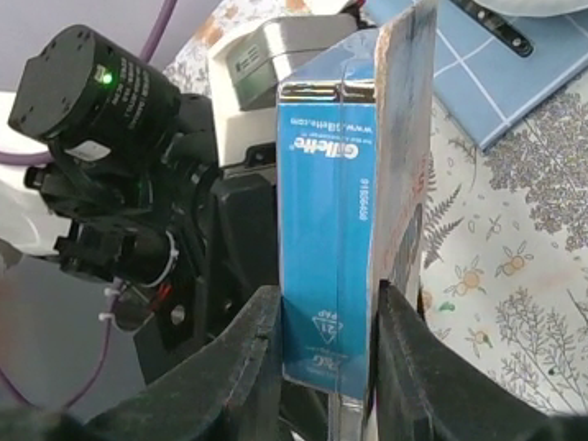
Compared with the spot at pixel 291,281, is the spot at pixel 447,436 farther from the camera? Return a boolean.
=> False
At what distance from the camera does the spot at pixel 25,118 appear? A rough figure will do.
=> 307 millimeters
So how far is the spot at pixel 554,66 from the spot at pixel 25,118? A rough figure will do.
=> 355 millimeters
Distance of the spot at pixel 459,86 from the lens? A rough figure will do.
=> 512 millimeters
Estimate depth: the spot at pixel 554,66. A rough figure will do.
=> 459 millimeters
